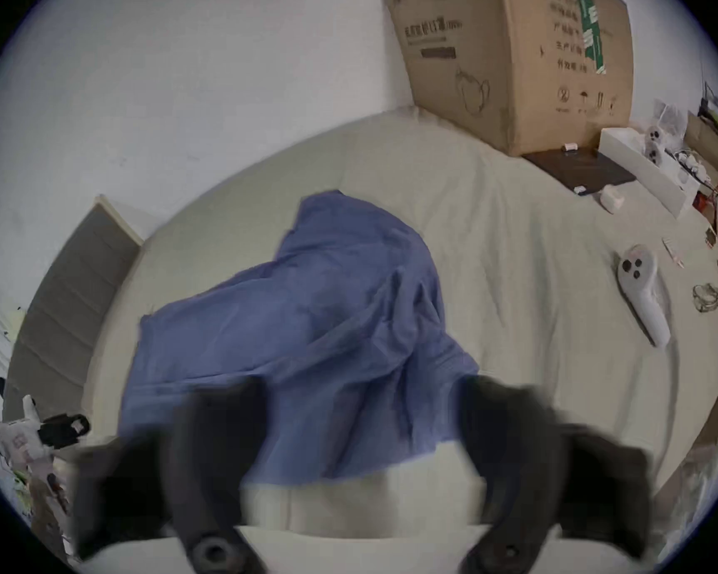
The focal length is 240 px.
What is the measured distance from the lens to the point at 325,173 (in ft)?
1.70

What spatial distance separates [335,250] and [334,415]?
0.21 meters

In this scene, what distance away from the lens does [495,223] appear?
11.18 inches

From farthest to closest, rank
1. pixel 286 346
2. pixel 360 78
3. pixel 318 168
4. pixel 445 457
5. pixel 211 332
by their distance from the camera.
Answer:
pixel 360 78, pixel 318 168, pixel 211 332, pixel 286 346, pixel 445 457

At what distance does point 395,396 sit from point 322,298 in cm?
14.6

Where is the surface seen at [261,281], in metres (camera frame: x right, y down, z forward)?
(-0.146, -0.008, 0.336)

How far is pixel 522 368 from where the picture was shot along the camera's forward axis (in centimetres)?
18.0

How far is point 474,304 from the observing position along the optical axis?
0.765ft

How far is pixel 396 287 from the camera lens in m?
0.24

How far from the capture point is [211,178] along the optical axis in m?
0.82

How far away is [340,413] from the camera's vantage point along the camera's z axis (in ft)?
0.60

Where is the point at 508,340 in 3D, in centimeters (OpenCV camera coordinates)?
(14.7, 5.4, 19.9)

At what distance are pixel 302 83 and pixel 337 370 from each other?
3.052ft

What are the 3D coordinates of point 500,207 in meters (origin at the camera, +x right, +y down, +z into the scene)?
(0.211, -0.116, 0.297)

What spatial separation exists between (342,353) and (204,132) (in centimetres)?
100.3

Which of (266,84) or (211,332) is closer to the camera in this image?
(211,332)

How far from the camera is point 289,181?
558mm

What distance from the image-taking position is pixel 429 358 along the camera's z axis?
0.657ft

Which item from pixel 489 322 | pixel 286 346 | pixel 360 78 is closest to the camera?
pixel 489 322

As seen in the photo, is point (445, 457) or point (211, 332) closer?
point (445, 457)

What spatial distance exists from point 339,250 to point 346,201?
9.0cm

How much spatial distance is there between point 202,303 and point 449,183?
0.48 meters

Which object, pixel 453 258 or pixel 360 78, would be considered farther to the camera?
pixel 360 78
